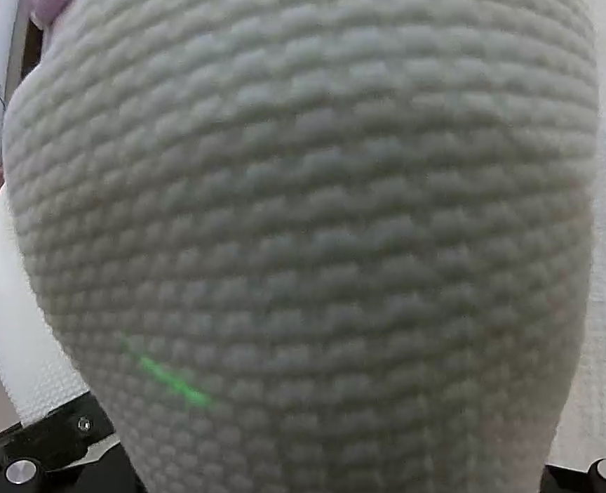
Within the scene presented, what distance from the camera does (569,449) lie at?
18.3 cm

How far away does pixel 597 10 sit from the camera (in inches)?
6.11

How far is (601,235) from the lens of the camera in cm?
17.2

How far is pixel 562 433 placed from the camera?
0.613 ft
